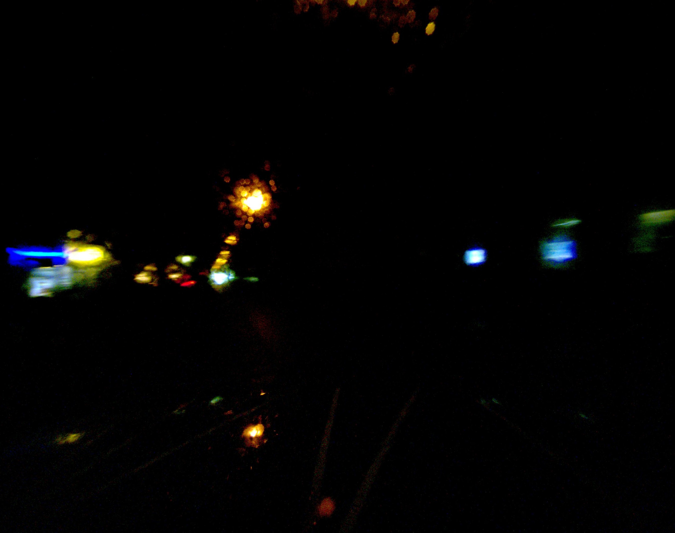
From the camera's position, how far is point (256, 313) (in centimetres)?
955

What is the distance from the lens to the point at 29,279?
6.00m

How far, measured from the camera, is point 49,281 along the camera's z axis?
9.37 meters

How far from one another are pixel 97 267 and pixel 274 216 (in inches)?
1612

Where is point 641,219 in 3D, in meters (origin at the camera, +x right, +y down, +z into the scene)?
(9.52, -1.57, 7.44)

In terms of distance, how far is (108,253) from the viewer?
363 inches

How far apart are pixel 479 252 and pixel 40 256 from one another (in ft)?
62.2

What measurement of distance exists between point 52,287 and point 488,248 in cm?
1835

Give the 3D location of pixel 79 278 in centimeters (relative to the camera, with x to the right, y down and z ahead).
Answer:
(-1073, 39, 982)

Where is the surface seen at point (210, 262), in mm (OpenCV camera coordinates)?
(-35568, -1852, 65861)

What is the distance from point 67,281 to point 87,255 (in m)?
2.69

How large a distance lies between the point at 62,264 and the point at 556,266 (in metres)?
19.6

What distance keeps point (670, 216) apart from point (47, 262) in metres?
21.6

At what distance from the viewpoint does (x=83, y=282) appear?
391 inches

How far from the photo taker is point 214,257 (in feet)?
220

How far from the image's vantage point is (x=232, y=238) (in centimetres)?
4740

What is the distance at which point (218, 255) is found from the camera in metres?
73.1

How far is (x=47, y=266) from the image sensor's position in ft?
30.2
